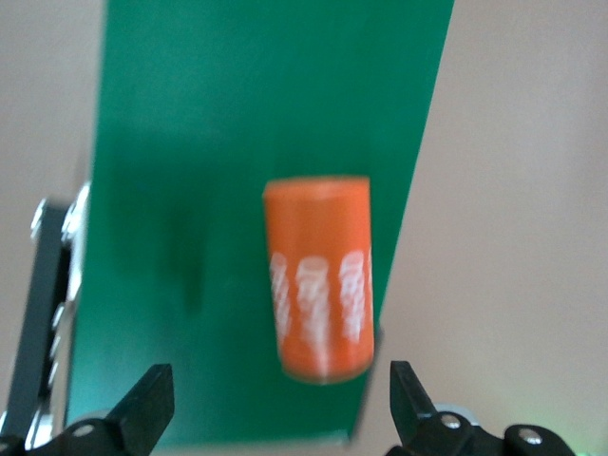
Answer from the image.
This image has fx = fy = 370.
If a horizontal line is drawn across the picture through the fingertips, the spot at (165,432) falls below it.
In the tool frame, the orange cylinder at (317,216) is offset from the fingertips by 1.5 cm right, 7.0 cm up and 1.5 cm back.
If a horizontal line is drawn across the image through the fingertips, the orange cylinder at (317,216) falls above it.
